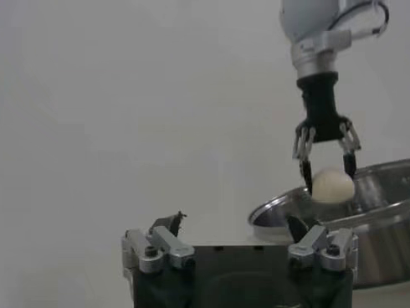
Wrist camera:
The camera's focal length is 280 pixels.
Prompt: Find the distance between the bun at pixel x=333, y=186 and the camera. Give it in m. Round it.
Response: Roughly 0.43 m.

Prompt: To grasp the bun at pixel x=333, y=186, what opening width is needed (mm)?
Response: Probably around 62 mm.

